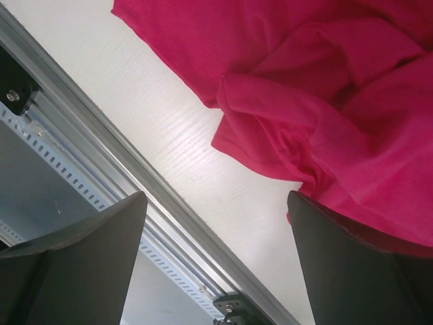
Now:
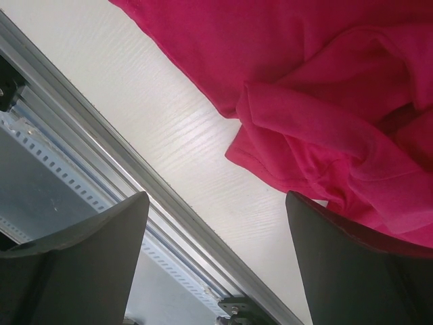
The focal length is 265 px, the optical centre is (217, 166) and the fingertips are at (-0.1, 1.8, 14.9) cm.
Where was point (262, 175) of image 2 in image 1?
[244, 160]
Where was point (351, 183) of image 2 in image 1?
[312, 152]
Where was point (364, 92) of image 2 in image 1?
[315, 76]
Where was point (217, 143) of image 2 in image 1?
[204, 133]
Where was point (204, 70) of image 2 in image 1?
[190, 68]
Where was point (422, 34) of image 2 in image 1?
[351, 27]
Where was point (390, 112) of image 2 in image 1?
[337, 91]
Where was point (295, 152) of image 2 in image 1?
[269, 134]
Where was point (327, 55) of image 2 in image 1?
[284, 48]
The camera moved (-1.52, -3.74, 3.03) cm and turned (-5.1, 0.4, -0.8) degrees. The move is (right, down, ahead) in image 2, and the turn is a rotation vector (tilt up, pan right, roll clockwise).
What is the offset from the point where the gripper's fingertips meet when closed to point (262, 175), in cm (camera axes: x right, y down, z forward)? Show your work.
Same point in image 1: (244, 160)
Lens distortion: small
With the camera's turn undone = (244, 160) rotated by (5.1, -0.4, 0.8) degrees = (243, 137)
Parallax in y = 137 − 175 = -38 px
Pixels from centre = 137 − 166 = -29 px
Depth = (focal length × move down − pixels from centre × move ahead) / parallax = (265 × (-3.74) − (-29) × 3.03) / (-38) = (-991.1 − (-87.87)) / (-38) = -903.23 / (-38) = 23.8 cm
Right of the camera = (x − centre x) × depth / focal length = (262 − 217) × 23.8 / 265 = 4.0 cm
Down from the camera = (y − centre y) × depth / focal length = (175 − 166) × 23.8 / 265 = 0.8 cm
Offset = (right, down, depth) − fingertips = (4.0, 0.8, 23.8) − (-0.1, 1.8, 14.9) = (4.1, -1.0, 8.9) cm
Between the fingers? no
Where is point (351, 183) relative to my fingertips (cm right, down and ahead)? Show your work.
Same point in image 1: (312, 152)
Lens distortion: small
With the camera's turn undone = (312, 152) rotated by (5.1, -0.4, 0.8) degrees = (311, 130)
Parallax in y = 130 − 183 = -53 px
Pixels from centre = 130 − 166 = -36 px
Depth = (focal length × move down − pixels from centre × move ahead) / parallax = (265 × (-3.74) − (-36) × 3.03) / (-53) = (-991.1 − (-109.08)) / (-53) = -882.02 / (-53) = 16.6 cm
Right of the camera = (x − centre x) × depth / focal length = (351 − 217) × 16.6 / 265 = 8.4 cm
Down from the camera = (y − centre y) × depth / focal length = (183 − 166) × 16.6 / 265 = 1.1 cm
Offset = (right, down, depth) − fingertips = (8.4, 1.1, 16.6) − (-0.1, 1.8, 14.9) = (8.5, -0.7, 1.7) cm
Between the fingers? no
